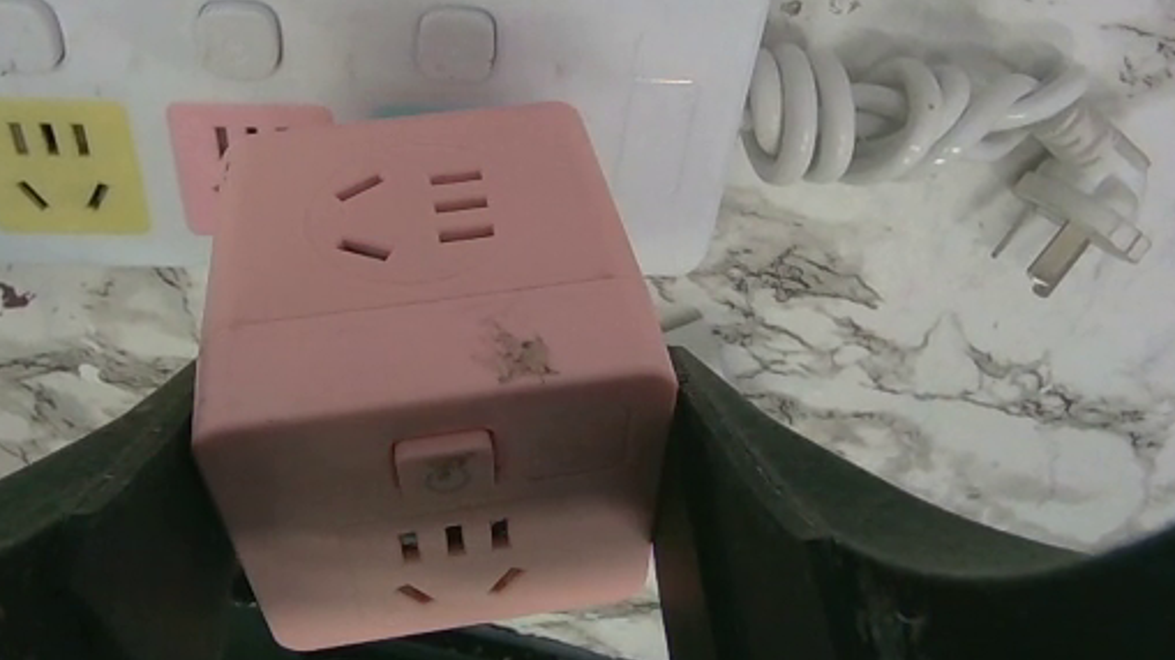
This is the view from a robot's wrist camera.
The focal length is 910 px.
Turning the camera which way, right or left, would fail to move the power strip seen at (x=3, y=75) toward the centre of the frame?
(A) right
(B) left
(A) right
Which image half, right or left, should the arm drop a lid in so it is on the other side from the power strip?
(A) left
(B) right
(B) right
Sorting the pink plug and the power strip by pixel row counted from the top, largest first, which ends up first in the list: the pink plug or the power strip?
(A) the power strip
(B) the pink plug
(B) the pink plug
